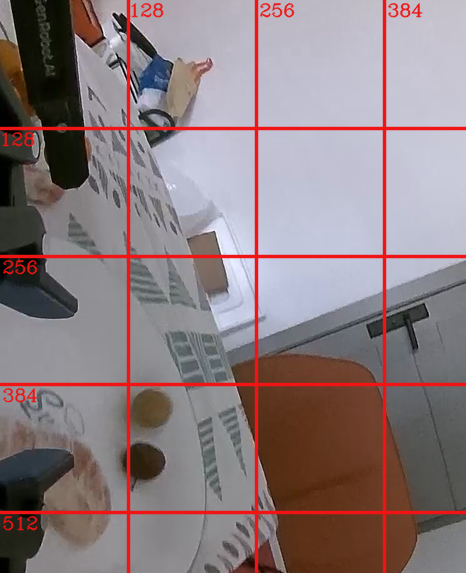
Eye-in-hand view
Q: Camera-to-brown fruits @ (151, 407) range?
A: Around 28.6 centimeters
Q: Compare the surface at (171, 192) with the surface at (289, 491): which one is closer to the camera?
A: The surface at (289, 491)
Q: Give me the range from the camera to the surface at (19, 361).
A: Around 22.5 centimeters
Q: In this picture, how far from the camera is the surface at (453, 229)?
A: Around 162.2 centimeters
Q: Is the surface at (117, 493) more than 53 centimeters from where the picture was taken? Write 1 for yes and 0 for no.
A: 0
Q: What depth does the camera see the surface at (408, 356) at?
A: Around 159.0 centimeters
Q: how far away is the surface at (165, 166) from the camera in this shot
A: Around 188.8 centimeters
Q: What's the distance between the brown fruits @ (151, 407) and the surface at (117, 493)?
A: Around 6.0 centimeters
